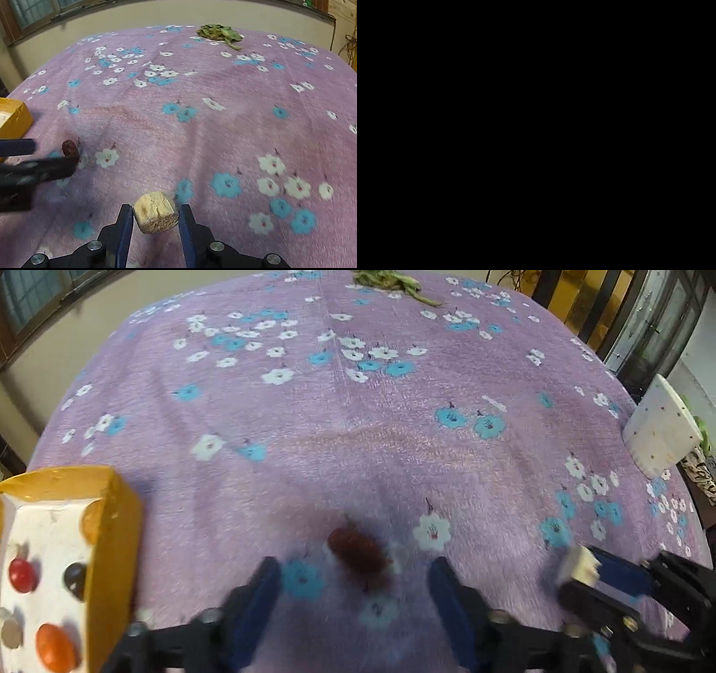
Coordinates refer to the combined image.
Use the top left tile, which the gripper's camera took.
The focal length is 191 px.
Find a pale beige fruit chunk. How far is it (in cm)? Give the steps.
Pixel: (155, 212)
Edge pixels: (135, 218), (175, 205)
Size in the image = √((175 − 135)² + (218 − 205)²) = 42 px
True size ≈ 2.6 cm
Distance from the camera = focal length × true size / size in the image = 191 × 2.6 / 42 = 11.8 cm
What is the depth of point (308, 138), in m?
0.159
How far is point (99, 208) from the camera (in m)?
0.156
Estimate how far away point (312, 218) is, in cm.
11.2
